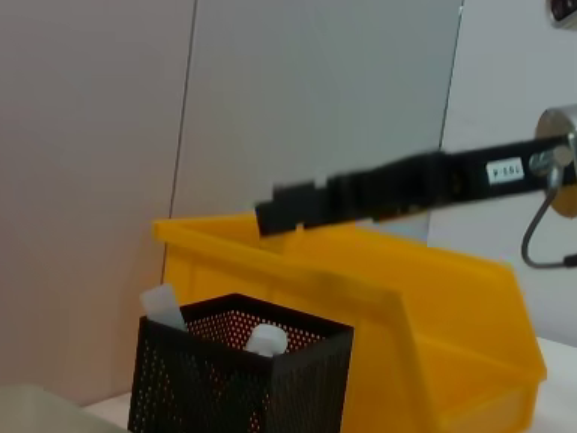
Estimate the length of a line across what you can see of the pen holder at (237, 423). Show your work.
Real span ≈ 9.7 cm
Opposite edges: (131, 405), (340, 431)
Apparent span = √((340 - 131)² + (431 - 405)²) = 211 px
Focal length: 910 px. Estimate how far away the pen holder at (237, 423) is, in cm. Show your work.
Depth = focal length · real span / apparent span = 910 · 9.7 / 211 = 41.8 cm
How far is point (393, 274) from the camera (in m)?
0.617
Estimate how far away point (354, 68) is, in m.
0.772
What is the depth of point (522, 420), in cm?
55.7
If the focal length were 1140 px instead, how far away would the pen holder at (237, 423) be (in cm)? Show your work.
Depth = focal length · real span / apparent span = 1140 · 9.7 / 211 = 52.4 cm
